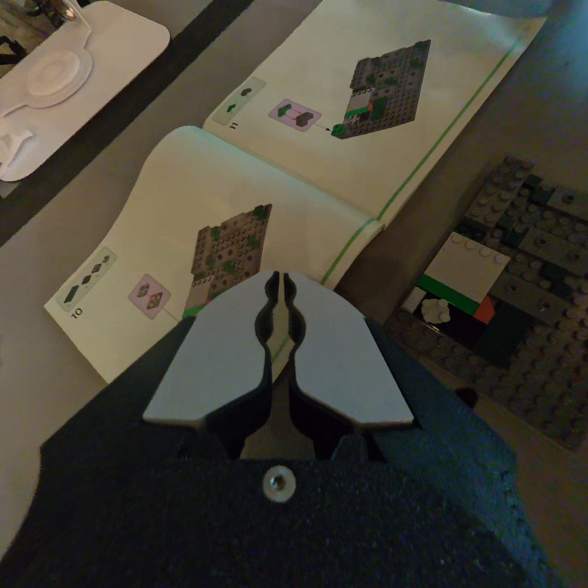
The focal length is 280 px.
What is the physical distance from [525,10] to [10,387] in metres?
0.472

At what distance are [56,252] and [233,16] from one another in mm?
286

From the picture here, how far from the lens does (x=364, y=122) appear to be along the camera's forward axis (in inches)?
8.14

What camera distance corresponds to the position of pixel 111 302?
19.8cm

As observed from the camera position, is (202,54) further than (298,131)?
Yes

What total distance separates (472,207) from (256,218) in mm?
128

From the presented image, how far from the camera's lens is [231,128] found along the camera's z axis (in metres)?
0.225

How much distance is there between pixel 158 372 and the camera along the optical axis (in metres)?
0.073

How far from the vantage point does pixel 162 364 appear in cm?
7.5

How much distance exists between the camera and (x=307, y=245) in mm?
165

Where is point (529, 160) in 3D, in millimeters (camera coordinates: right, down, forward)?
(148, -85, 181)

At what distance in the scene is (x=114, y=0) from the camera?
1.066 feet

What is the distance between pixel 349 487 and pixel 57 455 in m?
0.057

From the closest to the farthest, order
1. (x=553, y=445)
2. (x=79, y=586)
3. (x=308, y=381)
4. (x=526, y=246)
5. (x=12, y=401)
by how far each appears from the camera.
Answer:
(x=79, y=586) → (x=308, y=381) → (x=553, y=445) → (x=526, y=246) → (x=12, y=401)

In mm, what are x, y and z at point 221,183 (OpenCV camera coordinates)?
(-51, -77, 188)

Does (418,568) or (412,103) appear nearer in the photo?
(418,568)

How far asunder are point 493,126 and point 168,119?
0.851ft

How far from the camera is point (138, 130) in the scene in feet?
0.817

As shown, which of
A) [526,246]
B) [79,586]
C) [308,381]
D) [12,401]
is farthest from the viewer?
[12,401]

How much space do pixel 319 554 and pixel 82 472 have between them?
4.6 centimetres

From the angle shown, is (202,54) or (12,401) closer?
(12,401)

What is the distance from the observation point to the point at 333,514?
46 mm

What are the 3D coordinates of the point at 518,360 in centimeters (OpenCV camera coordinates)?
(11.5, 3.3, 14.7)
